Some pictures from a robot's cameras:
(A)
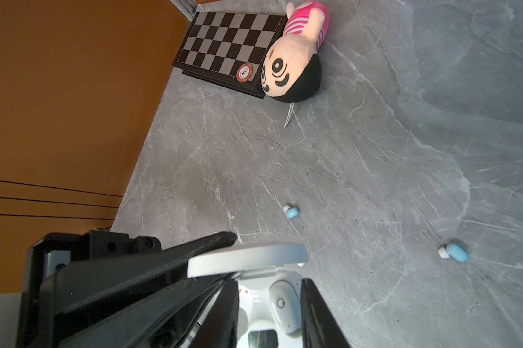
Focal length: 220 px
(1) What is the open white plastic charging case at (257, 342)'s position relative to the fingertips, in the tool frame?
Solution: 0.005 meters to the left / 0.037 meters down / 0.002 meters back
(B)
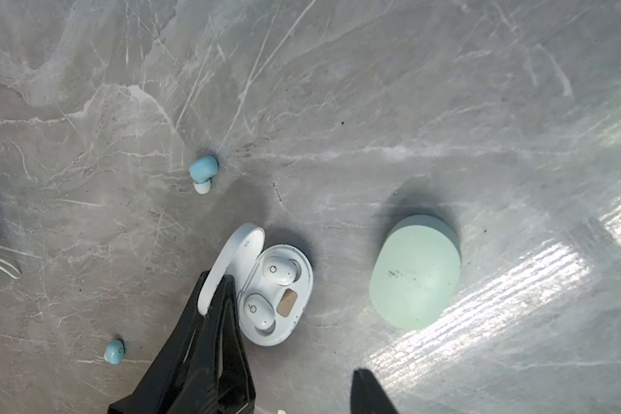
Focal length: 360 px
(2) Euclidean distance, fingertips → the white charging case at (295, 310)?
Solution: roughly 0.137 meters
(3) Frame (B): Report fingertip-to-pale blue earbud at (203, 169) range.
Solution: roughly 0.177 meters
